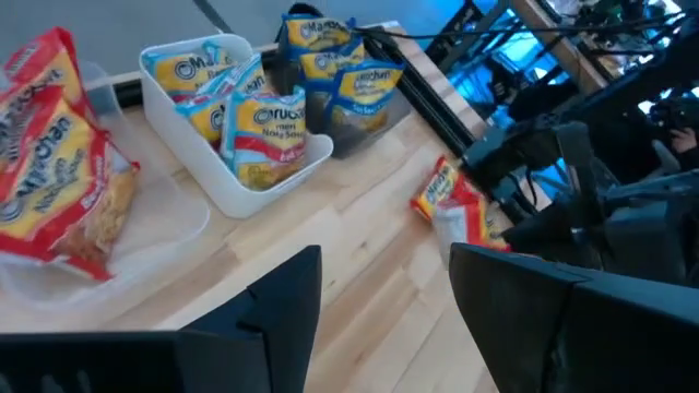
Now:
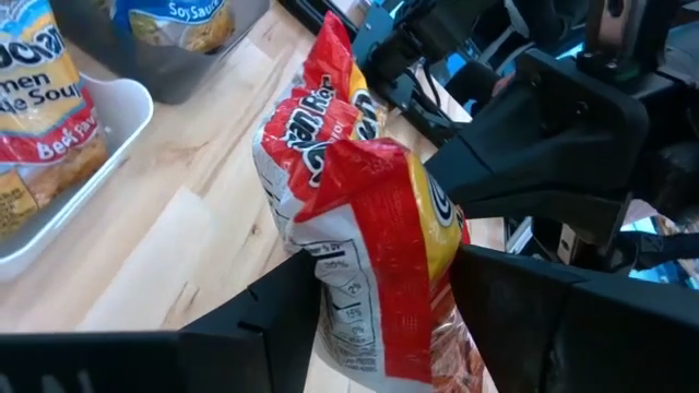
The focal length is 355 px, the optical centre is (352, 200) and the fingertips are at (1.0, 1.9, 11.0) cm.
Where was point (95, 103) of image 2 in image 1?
[306, 143]
